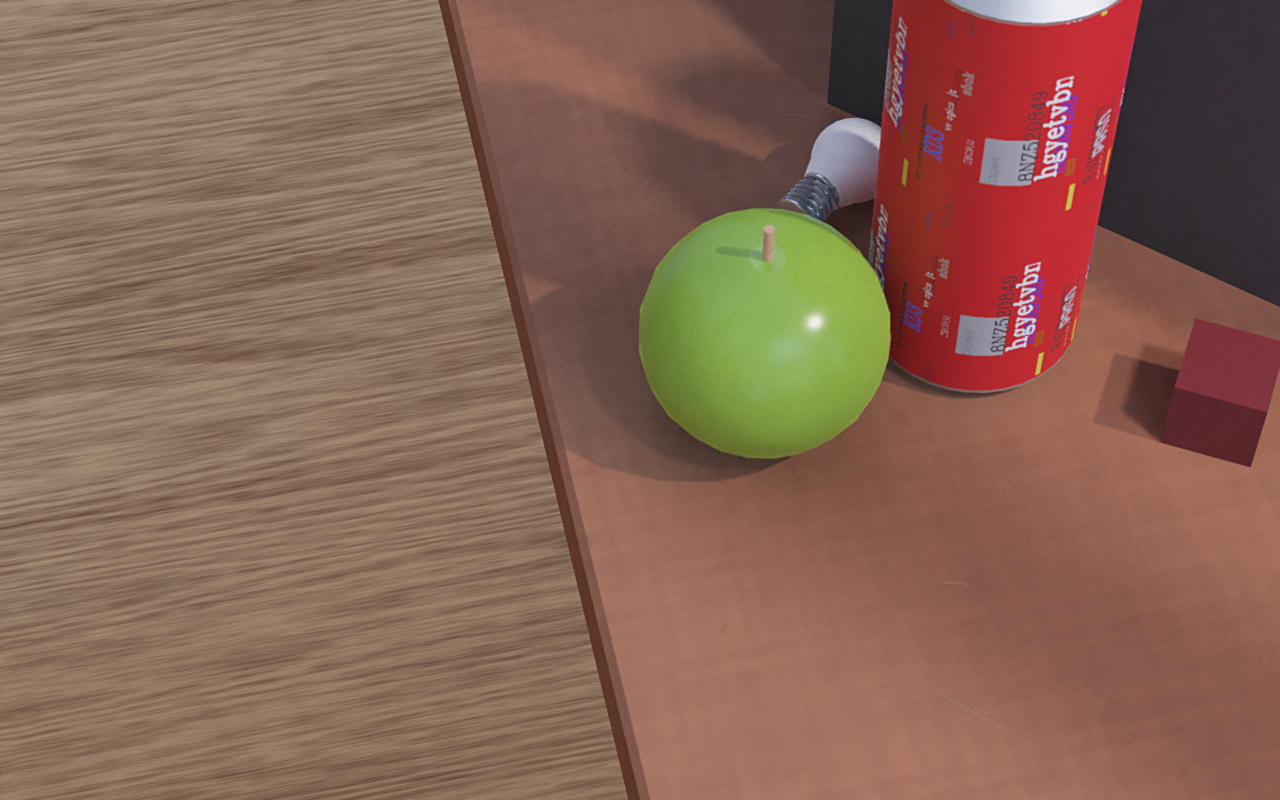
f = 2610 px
What's the straight distance from the cube near column 1222, row 392 over to the bulb near column 837, row 170? -> 11.5cm
What's the straight distance from the surface at column 452, row 649 over to the surface at column 66, row 0? -> 60.4cm
What's the straight distance from the surface at column 1093, row 697 over to the surface at column 1019, row 333? -> 9.0cm
What's the straight distance from the surface at column 231, row 511 over to the surface at column 89, row 400? -> 12.7cm
From the camera's point of view, is the surface at column 231, row 511 or the bulb near column 837, row 170 farther away? -> the surface at column 231, row 511
